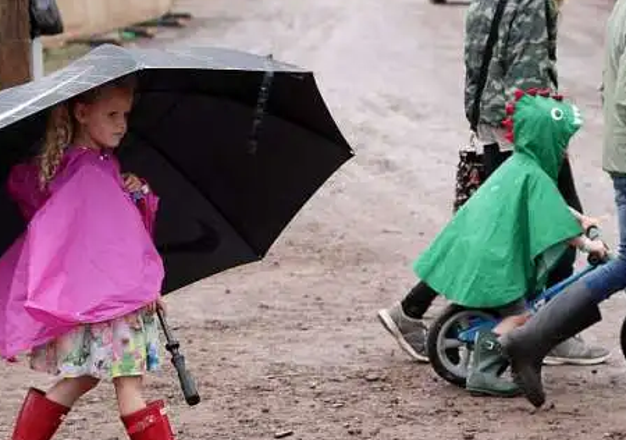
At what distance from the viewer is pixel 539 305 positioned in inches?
292

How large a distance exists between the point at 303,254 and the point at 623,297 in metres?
1.97

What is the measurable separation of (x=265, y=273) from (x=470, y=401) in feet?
9.97

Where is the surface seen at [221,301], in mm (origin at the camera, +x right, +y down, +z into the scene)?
(-415, 371, 9290)

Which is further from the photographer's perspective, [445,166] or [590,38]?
[590,38]

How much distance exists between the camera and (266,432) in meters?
6.69

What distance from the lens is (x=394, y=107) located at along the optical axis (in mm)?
17844

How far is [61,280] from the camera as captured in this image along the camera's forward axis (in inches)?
216

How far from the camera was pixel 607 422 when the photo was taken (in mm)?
6811

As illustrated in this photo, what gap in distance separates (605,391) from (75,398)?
7.48 feet

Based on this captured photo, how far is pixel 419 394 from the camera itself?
7.27 meters

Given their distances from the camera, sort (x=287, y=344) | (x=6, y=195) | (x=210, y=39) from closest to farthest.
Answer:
(x=6, y=195)
(x=287, y=344)
(x=210, y=39)

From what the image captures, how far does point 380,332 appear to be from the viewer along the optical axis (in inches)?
334

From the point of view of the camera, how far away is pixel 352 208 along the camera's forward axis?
1215 cm

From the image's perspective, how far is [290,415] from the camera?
22.8 ft

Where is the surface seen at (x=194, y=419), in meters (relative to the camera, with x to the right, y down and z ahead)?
(-0.40, 0.67, 6.88)

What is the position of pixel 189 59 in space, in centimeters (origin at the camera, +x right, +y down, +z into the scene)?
(-33, -44, 551)

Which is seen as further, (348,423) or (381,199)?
(381,199)

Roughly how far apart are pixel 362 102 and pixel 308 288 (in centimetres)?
889

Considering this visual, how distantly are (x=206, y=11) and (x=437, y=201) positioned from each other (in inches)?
920

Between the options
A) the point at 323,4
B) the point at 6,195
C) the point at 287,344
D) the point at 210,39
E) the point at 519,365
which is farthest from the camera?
the point at 323,4

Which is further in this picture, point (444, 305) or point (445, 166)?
point (445, 166)

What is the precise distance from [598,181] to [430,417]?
6.40m
